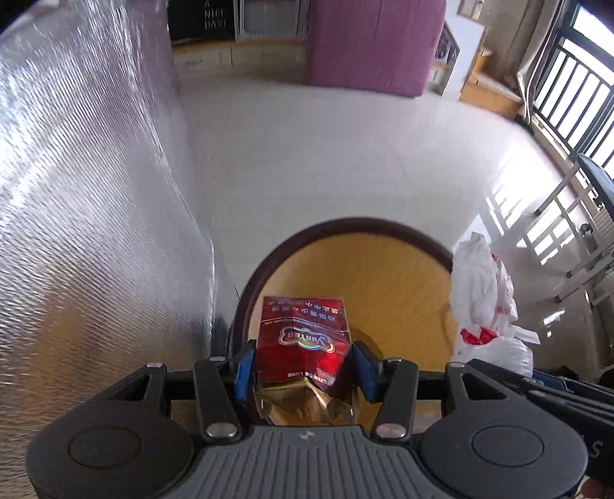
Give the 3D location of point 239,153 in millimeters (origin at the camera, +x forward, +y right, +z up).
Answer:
(1069, -276, 513)

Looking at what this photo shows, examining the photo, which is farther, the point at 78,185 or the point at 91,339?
the point at 91,339

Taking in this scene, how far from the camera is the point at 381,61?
121.8 cm

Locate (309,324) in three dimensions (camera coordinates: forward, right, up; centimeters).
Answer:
(14.7, 0.1, -2.3)

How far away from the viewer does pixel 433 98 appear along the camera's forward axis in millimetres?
1512

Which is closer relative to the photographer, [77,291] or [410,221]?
[77,291]

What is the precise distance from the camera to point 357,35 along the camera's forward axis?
1.080 m

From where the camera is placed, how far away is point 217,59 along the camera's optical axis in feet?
4.335

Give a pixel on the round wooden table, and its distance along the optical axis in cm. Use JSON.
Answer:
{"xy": [383, 269], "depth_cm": 33.4}

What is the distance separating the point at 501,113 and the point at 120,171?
2507 mm

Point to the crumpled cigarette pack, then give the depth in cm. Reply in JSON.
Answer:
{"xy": [303, 346], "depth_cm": 13.2}

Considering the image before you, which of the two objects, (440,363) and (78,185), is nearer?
(78,185)

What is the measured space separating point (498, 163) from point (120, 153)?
1.712 m

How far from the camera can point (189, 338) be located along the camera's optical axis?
33.2cm

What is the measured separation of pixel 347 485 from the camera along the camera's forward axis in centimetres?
4.8

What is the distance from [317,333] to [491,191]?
4.533 feet

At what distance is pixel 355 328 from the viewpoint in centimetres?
47.9

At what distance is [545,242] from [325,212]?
42.63 inches

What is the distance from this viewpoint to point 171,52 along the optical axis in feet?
0.848
